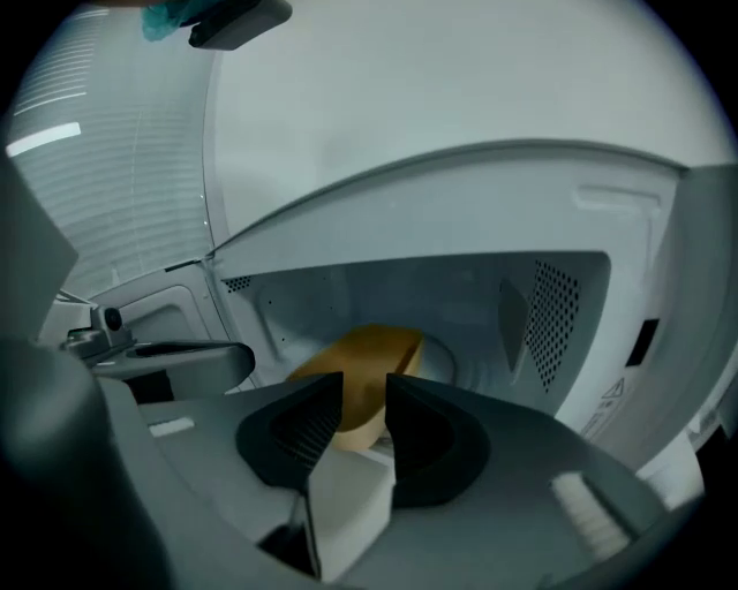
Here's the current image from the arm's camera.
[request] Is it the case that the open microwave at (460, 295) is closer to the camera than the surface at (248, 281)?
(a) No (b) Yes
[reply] a
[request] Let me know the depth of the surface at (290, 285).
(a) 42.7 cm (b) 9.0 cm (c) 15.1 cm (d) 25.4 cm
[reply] d
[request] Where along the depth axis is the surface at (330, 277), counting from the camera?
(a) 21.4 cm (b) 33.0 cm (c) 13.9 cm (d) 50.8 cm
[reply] b
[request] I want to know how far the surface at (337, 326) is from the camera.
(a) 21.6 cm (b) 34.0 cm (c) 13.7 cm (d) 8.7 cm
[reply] b
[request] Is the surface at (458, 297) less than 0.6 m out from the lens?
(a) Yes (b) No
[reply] a
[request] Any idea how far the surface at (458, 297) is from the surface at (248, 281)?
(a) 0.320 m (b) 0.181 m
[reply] a
